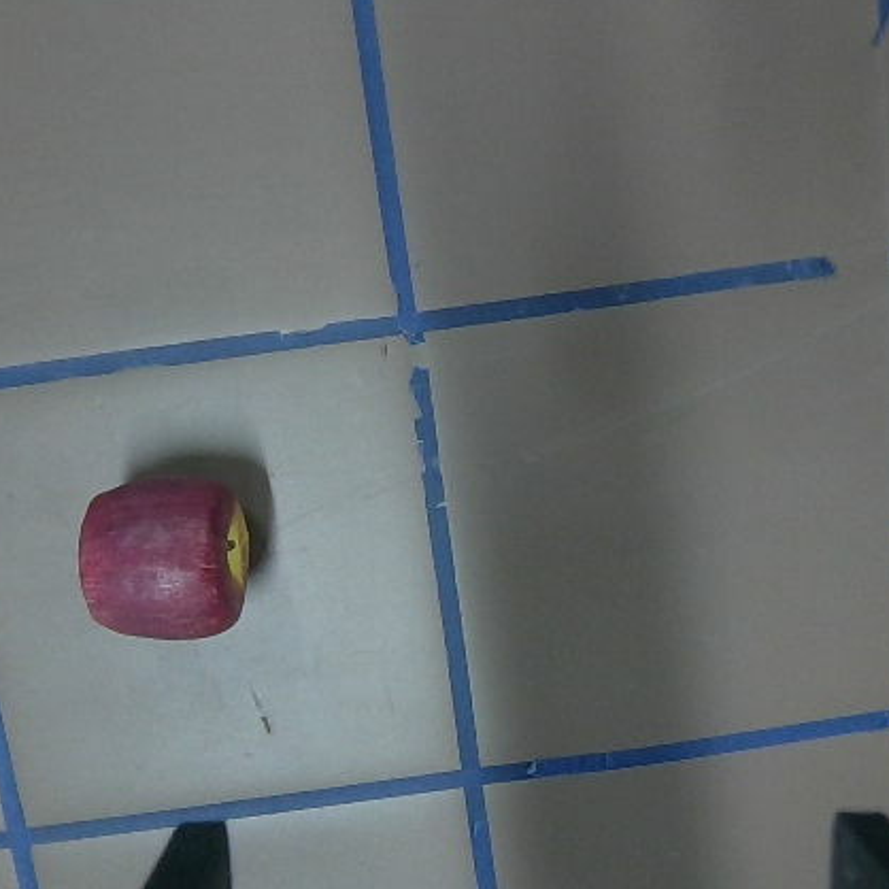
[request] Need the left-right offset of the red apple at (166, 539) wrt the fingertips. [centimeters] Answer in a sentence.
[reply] The lateral offset of the red apple at (166, 539) from the gripper fingertips is 13.6 cm left.
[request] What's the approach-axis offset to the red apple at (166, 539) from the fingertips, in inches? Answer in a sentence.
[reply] The fingertips would draw even with the red apple at (166, 539) after a forward move of 10.6 in.
